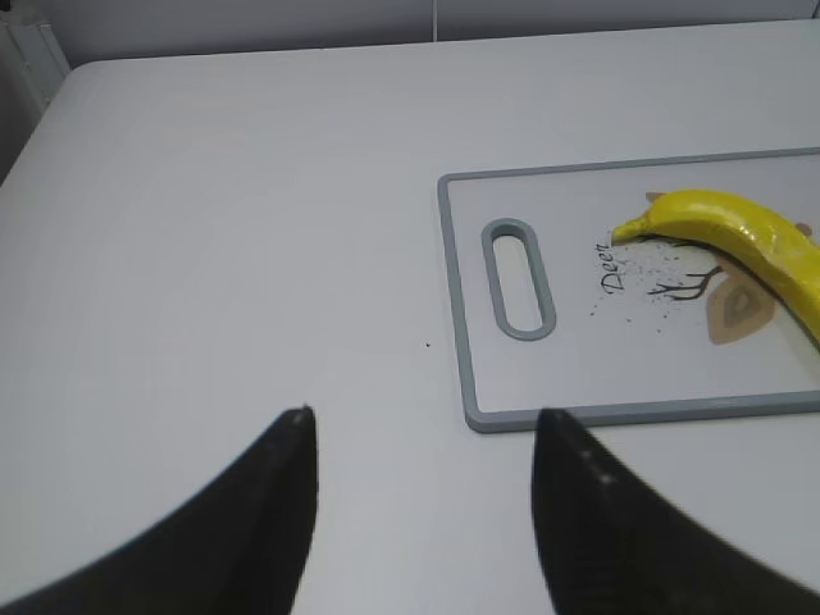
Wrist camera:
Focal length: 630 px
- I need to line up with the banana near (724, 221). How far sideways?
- 20.9 cm to the right
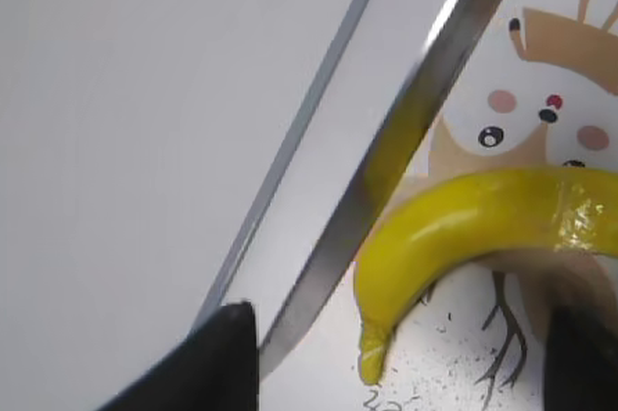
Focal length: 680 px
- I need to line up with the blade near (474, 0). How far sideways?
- 3.8 cm to the right
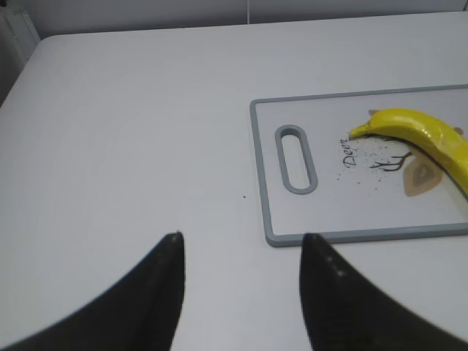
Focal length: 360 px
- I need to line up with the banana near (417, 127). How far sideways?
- 21.3 cm to the right
